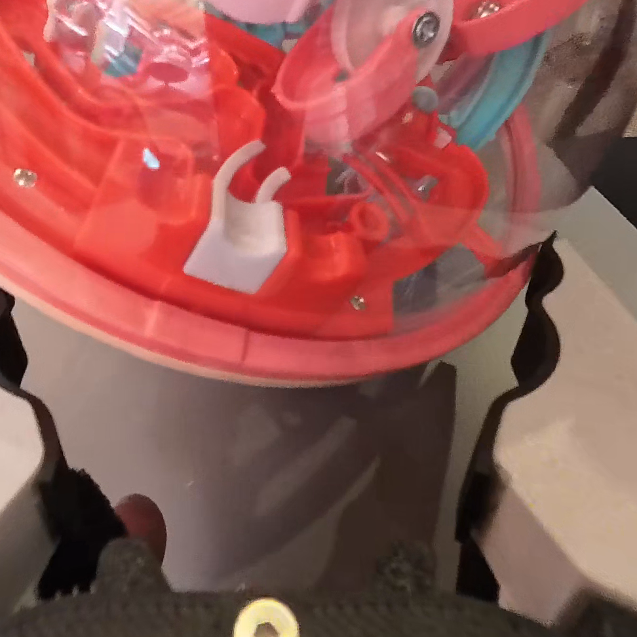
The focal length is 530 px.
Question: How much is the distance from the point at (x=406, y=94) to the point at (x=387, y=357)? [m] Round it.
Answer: 0.05 meters

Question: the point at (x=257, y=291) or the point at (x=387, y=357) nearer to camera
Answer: the point at (x=257, y=291)

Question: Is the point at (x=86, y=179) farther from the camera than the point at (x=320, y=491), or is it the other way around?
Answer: the point at (x=320, y=491)

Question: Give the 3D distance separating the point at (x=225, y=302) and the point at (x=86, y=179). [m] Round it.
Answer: 0.02 meters

